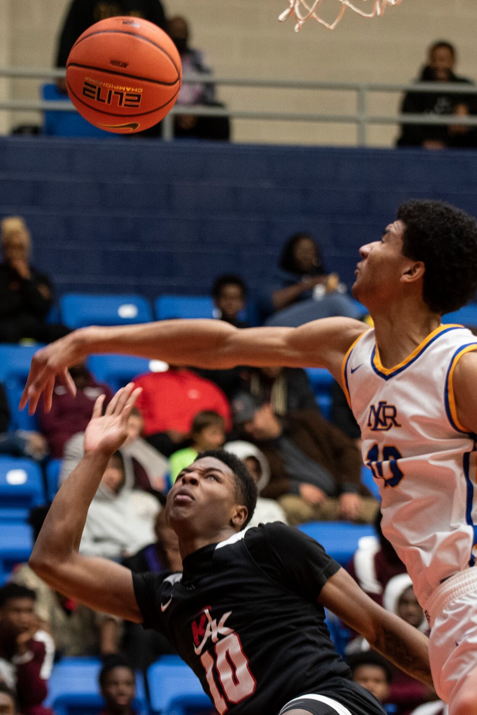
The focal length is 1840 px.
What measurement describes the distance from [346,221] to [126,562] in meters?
7.07

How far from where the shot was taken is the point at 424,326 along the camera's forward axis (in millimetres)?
5269

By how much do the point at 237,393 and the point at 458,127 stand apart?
5.50 metres

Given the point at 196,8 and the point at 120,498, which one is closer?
the point at 120,498

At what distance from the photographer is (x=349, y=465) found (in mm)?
11974

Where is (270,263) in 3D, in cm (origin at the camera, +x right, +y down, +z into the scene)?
(28, -83, 1622)

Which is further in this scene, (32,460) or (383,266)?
(32,460)

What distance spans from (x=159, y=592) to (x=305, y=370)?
26.1ft

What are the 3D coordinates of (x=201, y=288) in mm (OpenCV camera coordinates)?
(-327, -605, 16180)

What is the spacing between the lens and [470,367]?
4.81 metres

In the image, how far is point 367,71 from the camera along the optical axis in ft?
66.2

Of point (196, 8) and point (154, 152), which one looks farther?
point (196, 8)

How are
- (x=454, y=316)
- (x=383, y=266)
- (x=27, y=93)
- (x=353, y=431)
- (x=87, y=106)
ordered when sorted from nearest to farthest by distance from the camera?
(x=383, y=266) → (x=87, y=106) → (x=353, y=431) → (x=454, y=316) → (x=27, y=93)

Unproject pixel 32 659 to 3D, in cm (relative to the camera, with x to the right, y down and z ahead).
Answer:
(-103, 151, 919)

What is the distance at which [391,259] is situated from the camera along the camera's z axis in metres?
5.26

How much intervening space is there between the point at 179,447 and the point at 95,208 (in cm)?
452

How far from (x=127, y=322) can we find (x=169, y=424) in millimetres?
2084

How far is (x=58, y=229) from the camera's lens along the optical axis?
15910mm

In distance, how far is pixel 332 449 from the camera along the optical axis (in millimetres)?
12238

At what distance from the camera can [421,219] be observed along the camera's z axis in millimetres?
5230

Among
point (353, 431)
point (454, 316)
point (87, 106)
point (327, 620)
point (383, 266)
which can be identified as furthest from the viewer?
point (454, 316)

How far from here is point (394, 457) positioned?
506 centimetres

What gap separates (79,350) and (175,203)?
34.8 feet
